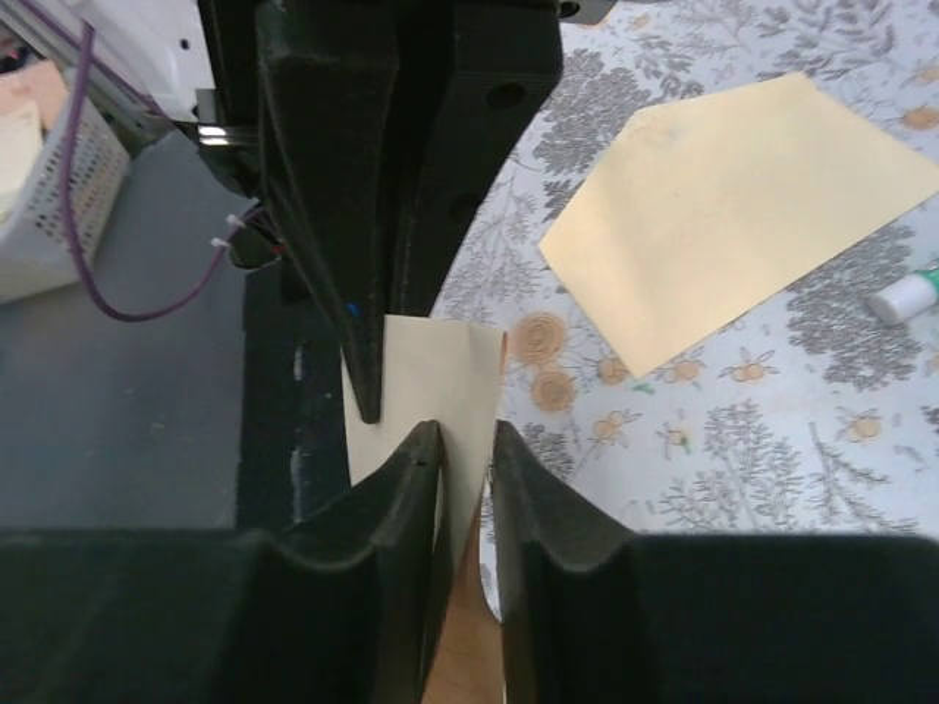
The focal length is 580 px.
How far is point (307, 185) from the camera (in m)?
0.121
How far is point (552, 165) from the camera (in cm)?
45.6
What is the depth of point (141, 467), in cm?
47.9
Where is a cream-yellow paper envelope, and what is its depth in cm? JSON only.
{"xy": [722, 194], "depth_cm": 38.7}
